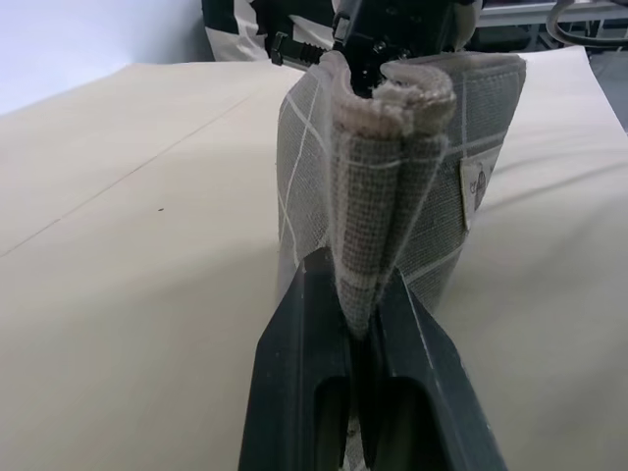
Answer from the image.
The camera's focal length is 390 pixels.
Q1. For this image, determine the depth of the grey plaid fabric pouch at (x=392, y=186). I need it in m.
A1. ~0.058 meters

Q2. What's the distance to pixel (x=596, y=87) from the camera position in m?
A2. ~0.433 meters

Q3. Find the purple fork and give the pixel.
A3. No purple fork in view

